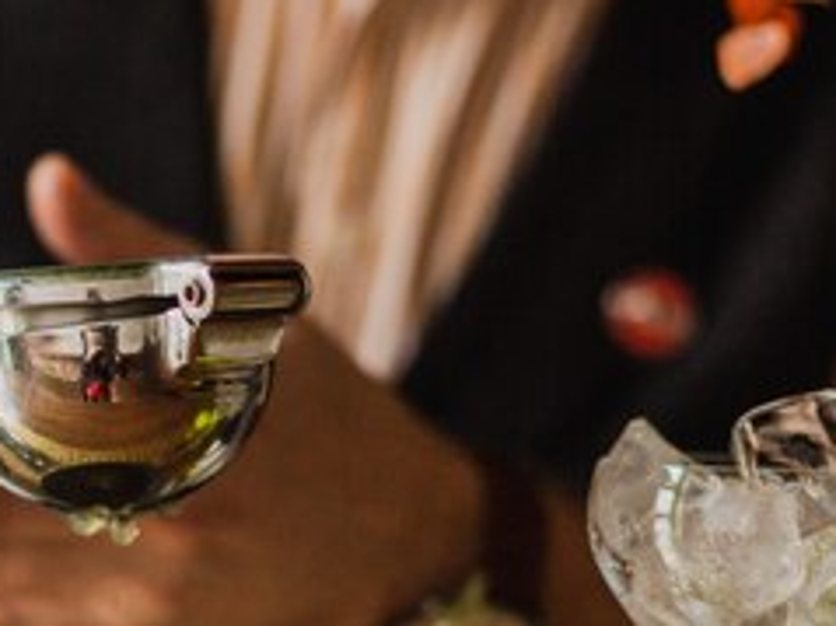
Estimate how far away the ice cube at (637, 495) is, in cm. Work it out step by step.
Edge pixels: (663, 435), (597, 566)
Real size ~ 5.2 cm
Size in the image = sqrt((663 - 597)**2 + (566 - 435)**2) = 147 px
Focal length ~ 2750 px
Depth = focal length * real size / size in the image = 2750 * 5.2 / 147 = 97.3 cm
